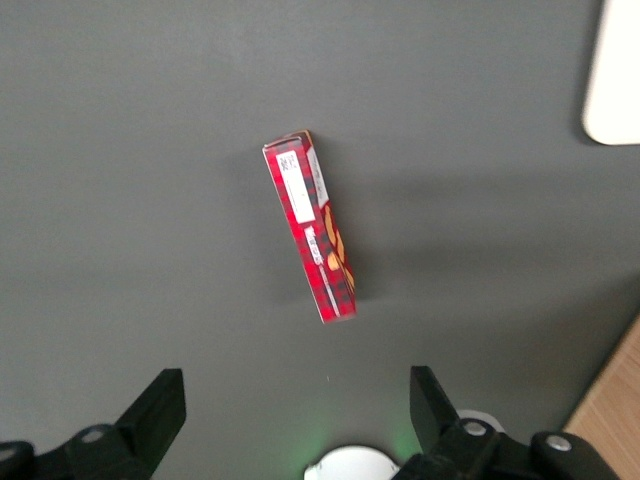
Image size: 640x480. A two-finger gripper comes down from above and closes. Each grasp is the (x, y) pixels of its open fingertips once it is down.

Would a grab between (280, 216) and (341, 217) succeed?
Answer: Yes

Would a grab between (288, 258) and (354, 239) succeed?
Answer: Yes

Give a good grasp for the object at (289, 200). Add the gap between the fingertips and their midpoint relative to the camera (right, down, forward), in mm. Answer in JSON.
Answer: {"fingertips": [[290, 235], [338, 222]], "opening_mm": 59, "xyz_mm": [-10, -19, 450]}

